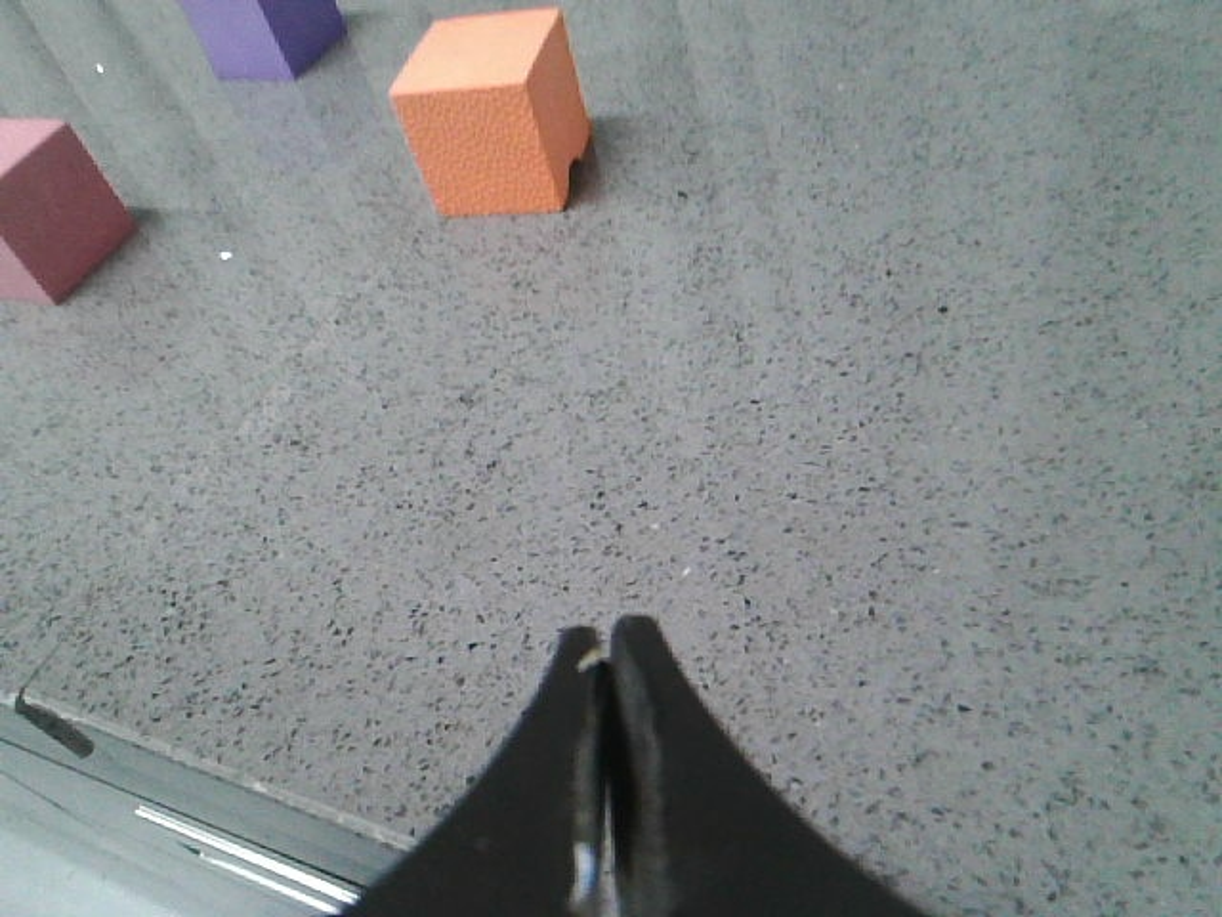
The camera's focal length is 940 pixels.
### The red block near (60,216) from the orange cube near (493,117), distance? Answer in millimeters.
212

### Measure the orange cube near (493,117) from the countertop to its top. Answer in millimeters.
61

